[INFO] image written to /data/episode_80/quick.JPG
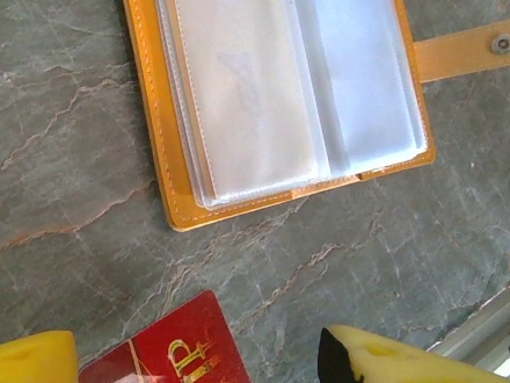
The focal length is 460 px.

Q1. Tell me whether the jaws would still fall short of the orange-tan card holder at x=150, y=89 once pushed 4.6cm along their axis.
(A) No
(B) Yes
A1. (B) Yes

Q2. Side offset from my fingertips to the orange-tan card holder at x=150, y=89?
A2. left by 1.5cm

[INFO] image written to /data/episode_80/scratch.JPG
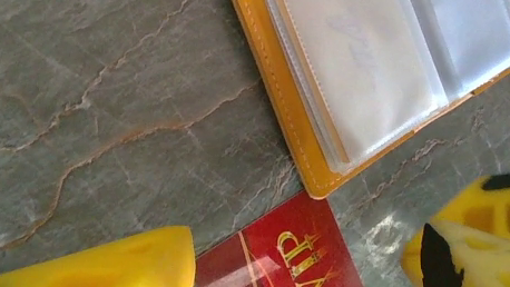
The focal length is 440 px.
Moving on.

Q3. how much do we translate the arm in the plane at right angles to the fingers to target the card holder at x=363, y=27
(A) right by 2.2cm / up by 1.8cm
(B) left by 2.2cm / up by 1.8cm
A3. (A) right by 2.2cm / up by 1.8cm

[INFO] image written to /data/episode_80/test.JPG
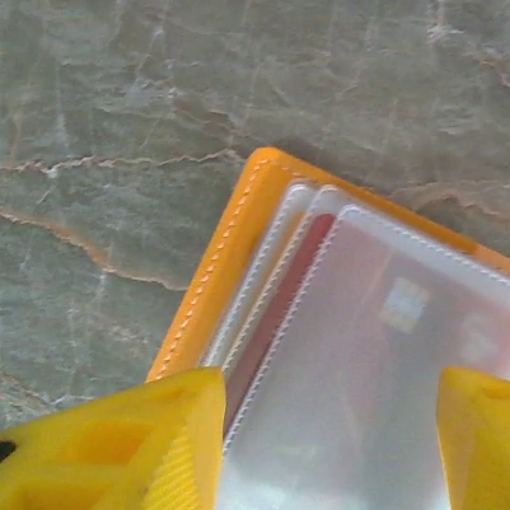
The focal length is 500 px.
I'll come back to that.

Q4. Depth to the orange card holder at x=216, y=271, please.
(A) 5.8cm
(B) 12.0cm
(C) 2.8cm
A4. (B) 12.0cm

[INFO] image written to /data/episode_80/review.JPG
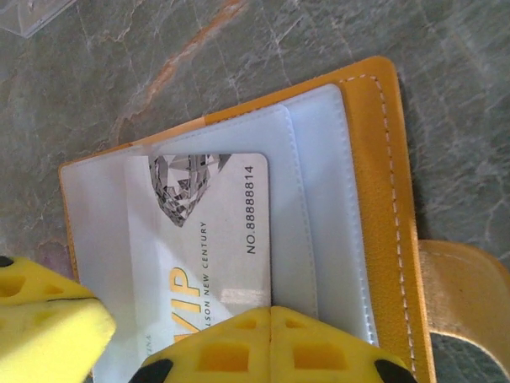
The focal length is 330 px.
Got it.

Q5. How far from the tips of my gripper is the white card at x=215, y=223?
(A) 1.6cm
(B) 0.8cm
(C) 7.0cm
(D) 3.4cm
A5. (D) 3.4cm

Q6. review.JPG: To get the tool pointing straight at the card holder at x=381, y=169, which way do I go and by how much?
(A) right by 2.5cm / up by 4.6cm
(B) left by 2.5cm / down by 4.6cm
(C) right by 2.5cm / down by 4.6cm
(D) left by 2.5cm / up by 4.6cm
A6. (A) right by 2.5cm / up by 4.6cm

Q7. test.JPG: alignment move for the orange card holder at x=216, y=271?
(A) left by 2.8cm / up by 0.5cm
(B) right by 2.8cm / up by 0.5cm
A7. (A) left by 2.8cm / up by 0.5cm

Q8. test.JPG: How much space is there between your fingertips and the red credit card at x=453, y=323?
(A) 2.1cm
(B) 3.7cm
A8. (B) 3.7cm

